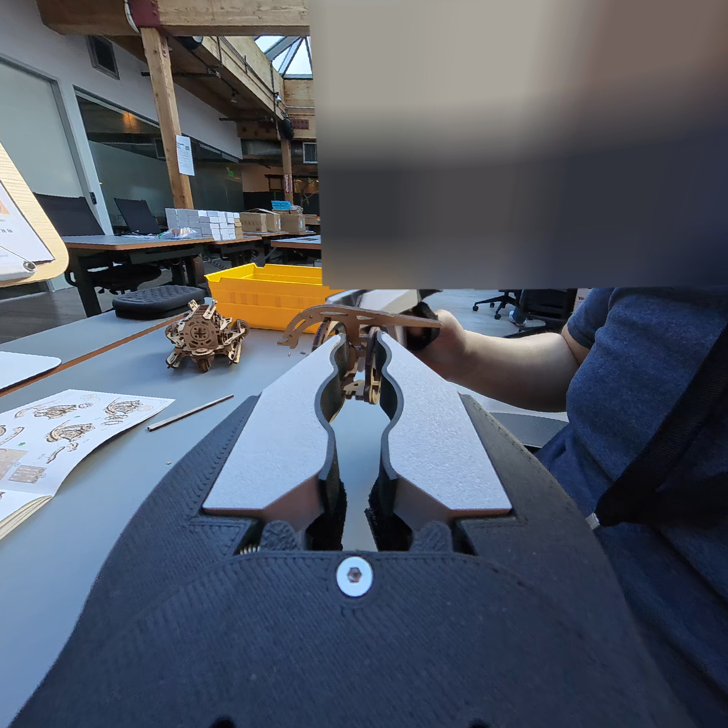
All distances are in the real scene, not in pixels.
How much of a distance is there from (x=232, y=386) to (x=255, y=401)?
0.354 meters

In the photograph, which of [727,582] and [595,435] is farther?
[595,435]

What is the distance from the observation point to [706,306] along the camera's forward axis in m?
0.183

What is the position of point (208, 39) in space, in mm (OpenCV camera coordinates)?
(-2273, -4749, 4472)

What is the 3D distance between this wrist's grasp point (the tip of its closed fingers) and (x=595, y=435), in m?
0.201

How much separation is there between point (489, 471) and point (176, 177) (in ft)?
17.650

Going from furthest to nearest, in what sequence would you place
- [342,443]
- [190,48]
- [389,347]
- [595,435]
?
[190,48], [342,443], [595,435], [389,347]

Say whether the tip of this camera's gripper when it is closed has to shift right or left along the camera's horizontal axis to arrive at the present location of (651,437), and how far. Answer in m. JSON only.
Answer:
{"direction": "right", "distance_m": 0.163}

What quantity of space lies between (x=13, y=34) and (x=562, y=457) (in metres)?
6.169

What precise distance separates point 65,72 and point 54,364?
599.7cm

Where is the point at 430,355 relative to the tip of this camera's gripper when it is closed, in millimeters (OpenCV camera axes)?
(67, 6, 150)

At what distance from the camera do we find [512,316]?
327.6 centimetres

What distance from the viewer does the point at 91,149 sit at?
4.354 m

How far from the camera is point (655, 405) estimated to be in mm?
192

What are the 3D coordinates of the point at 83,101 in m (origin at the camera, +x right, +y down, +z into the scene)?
(-3.824, -3.591, 4.171)

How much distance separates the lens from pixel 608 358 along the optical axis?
0.237m

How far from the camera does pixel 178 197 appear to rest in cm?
419.4

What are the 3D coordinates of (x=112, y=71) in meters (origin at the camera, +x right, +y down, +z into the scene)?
(-3.660, -4.250, 4.443)

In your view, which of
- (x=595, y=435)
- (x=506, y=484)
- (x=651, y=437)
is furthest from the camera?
(x=595, y=435)

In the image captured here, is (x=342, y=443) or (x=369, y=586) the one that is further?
(x=342, y=443)

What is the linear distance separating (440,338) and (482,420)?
21.4cm

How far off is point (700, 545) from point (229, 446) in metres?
0.226

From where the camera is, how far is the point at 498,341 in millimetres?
361

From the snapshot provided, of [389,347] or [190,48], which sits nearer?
[389,347]

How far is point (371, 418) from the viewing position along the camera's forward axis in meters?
0.366

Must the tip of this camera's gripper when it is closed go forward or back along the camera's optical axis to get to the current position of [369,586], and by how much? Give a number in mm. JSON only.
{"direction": "back", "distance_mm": 103}

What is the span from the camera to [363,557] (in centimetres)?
5.3
